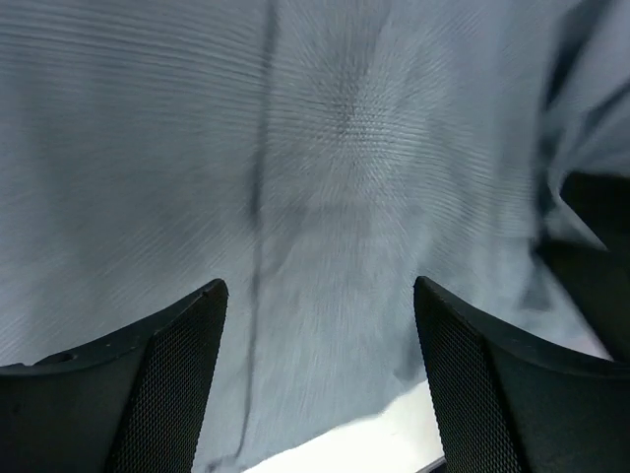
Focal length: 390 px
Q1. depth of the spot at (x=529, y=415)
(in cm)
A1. 6.6 cm.

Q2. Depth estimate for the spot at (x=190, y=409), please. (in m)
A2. 0.109 m.

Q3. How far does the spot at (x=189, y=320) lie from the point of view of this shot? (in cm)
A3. 10.8 cm.

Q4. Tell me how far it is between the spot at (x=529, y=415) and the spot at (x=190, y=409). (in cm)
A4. 8.6 cm.

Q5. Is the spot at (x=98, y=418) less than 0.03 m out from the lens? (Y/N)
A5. N.

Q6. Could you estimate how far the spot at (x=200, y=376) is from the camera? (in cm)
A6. 11.8 cm.

